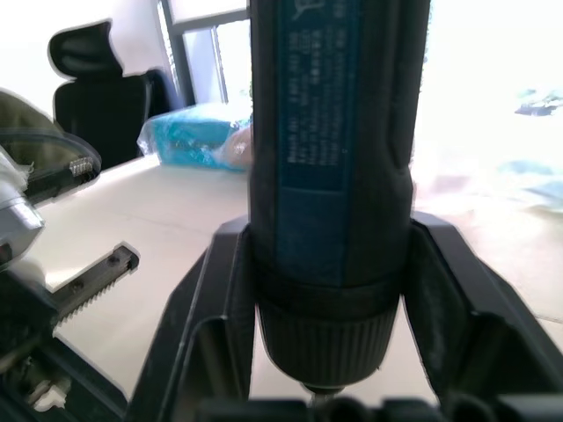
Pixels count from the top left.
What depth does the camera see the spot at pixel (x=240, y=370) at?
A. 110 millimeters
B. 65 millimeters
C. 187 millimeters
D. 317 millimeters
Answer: B
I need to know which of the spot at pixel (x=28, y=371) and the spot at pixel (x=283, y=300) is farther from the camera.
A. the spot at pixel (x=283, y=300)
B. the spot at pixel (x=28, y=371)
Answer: B
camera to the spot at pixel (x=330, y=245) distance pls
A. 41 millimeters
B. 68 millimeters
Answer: B
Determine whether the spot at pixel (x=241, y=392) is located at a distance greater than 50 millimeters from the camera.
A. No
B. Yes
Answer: B
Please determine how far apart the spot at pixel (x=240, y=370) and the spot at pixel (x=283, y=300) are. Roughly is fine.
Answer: 17 millimeters.
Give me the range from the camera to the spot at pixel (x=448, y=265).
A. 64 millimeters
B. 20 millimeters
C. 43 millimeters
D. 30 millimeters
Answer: A
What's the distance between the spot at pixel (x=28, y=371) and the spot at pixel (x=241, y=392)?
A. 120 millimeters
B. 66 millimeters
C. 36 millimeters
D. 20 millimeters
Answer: A
